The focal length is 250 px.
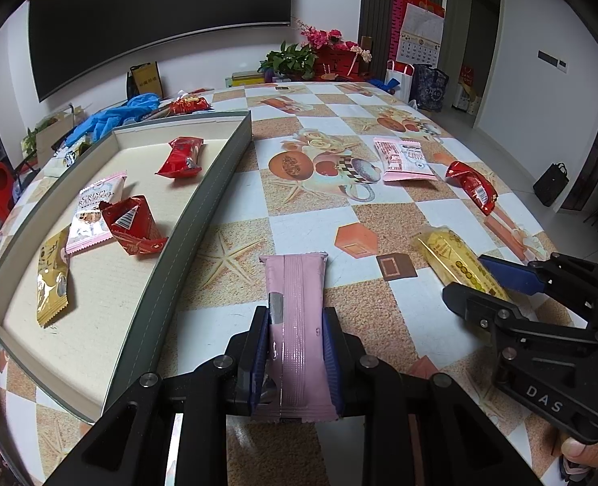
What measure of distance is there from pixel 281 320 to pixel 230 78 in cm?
149.6

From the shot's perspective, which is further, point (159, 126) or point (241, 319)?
point (159, 126)

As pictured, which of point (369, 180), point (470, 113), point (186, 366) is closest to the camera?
point (186, 366)

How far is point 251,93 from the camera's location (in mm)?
388

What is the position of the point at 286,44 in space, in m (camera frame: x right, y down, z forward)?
(-0.063, -1.155, 1.087)

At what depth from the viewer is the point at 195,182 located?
19.4cm

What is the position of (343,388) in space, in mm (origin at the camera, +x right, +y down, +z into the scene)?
(14, 45, 67)

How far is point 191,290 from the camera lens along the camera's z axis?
0.131 metres

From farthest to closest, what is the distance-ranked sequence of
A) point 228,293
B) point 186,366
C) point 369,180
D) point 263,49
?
point 263,49
point 369,180
point 228,293
point 186,366

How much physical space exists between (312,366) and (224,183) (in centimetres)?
14.6

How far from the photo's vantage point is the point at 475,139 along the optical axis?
6.046 ft

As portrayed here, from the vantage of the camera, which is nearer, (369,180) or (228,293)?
(228,293)

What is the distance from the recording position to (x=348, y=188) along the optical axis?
0.196 meters

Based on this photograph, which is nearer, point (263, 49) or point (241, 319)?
point (241, 319)

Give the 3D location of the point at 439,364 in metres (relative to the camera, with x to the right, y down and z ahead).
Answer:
(0.076, 0.064, 0.106)

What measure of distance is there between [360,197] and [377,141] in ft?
0.306

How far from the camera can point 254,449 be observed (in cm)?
7.9

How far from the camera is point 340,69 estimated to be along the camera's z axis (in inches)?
46.87

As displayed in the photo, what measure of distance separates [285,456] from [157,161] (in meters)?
0.276

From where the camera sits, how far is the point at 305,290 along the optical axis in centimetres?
12.2

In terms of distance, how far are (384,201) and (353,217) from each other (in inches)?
1.47

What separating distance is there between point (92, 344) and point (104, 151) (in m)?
0.257

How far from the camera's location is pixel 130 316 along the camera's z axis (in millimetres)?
113
